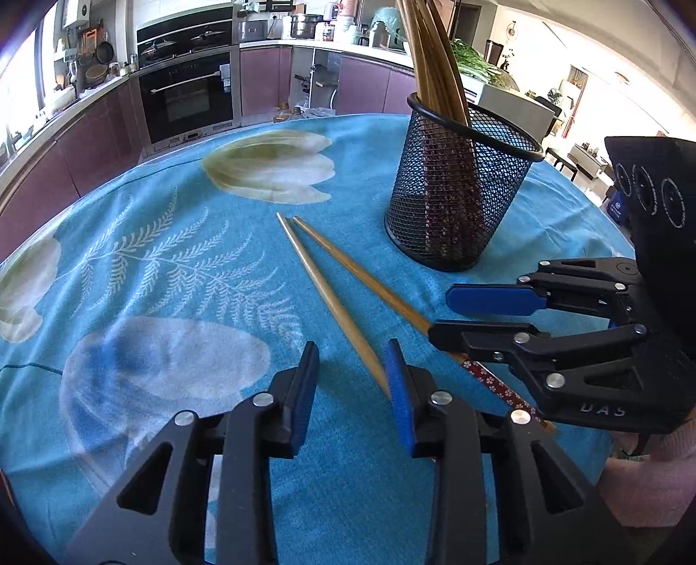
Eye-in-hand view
the oven at <187, 96> compared to the round table at <174, 261>, nearer	round table
estimated 3D distance, the spot at <319, 143> to the round table at <174, 261> (m)	0.19
depth reading for the spot at <318, 419> (m)	0.11
front-most of the spot at <319, 143>, the spot at <382, 208>	spot at <382, 208>
the spot at <296, 163> or the spot at <145, 205> in front	spot at <145, 205>
the spot at <260, 197> depth (from camera) (m)	0.20
the spot at <180, 304> distance to camera (m)	0.13
